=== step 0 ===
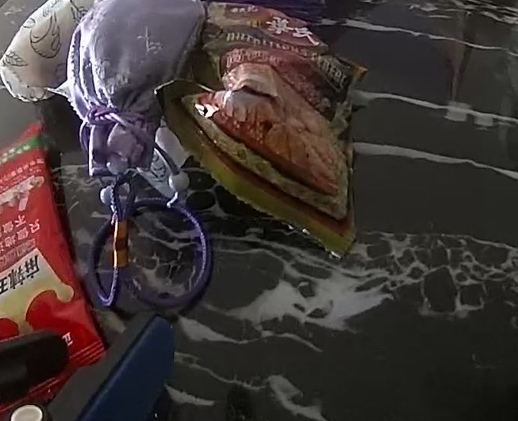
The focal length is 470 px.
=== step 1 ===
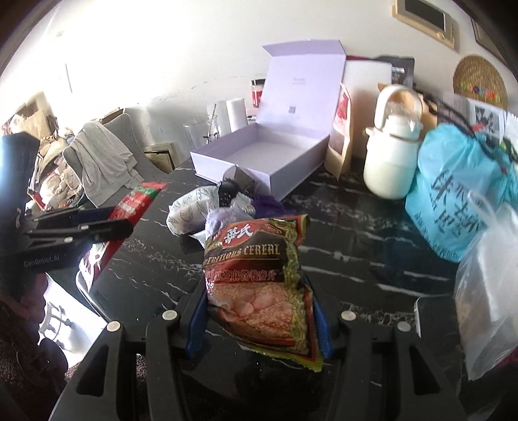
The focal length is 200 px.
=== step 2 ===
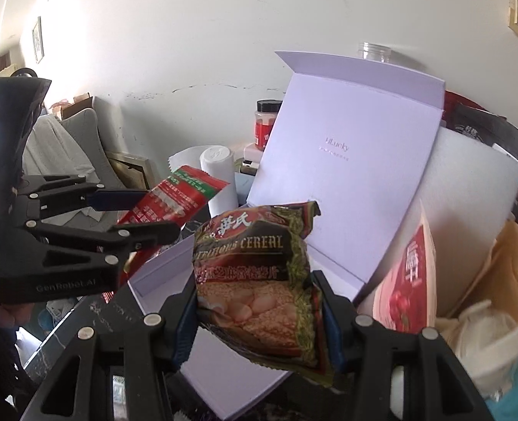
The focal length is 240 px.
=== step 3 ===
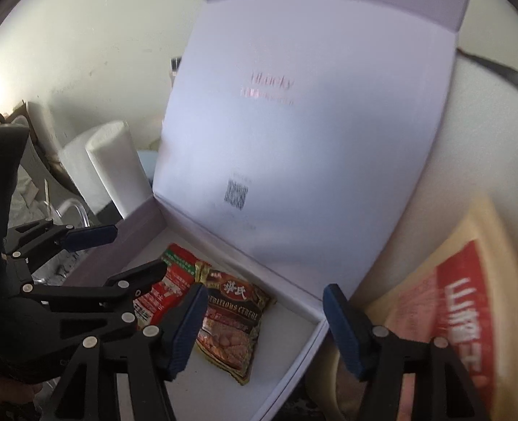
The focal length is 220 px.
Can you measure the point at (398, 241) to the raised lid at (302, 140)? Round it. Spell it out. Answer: four inches
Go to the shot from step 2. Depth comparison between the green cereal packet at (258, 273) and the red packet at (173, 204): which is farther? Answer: the red packet
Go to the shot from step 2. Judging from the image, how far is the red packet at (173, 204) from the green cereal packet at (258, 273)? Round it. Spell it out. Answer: four inches
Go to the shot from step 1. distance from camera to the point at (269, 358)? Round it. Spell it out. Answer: six inches
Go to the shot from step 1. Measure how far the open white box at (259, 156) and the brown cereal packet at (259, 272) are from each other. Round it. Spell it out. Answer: sixteen inches
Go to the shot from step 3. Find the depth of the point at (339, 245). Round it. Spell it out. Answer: six inches
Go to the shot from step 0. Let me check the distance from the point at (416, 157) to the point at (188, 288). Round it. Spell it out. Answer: four inches
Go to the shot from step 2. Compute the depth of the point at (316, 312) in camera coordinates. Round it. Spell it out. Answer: three inches
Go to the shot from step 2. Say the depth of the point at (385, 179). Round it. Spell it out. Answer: nine inches
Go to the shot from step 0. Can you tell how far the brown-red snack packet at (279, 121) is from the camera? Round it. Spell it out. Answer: six inches
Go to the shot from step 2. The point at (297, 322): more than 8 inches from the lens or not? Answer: no
